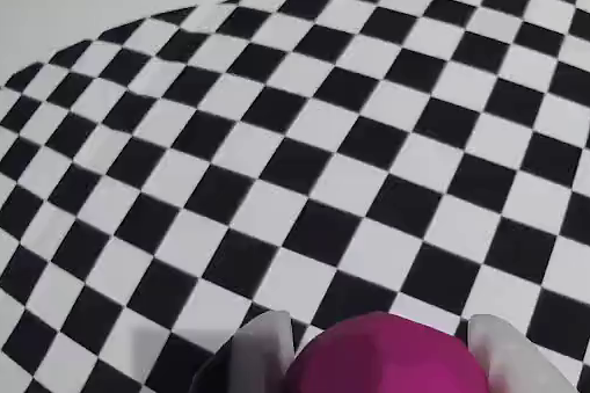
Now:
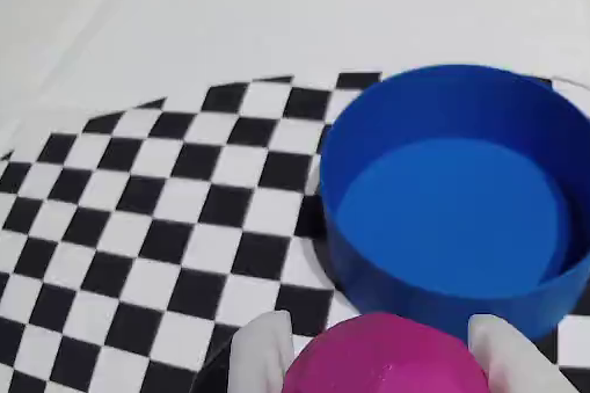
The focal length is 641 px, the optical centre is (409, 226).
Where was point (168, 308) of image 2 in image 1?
[449, 192]
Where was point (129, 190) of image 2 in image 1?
[402, 63]
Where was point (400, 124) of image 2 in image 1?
out of view
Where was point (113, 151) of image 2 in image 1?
[380, 20]
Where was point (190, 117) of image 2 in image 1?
[471, 9]
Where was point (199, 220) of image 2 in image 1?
[486, 110]
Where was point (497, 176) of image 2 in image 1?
out of view
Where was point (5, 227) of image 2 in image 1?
[232, 72]
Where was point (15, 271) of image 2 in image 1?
[245, 120]
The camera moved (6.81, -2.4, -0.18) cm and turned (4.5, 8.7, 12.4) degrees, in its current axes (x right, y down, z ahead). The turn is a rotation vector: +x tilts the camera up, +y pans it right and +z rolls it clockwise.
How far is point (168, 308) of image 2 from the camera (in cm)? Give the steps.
Same point in image 1: (449, 192)
Lens distortion: too large to triangulate
Depth ≈ 21.7 cm
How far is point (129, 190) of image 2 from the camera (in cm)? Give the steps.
Same point in image 1: (402, 63)
Lens distortion: too large to triangulate
Depth ≈ 24.8 cm
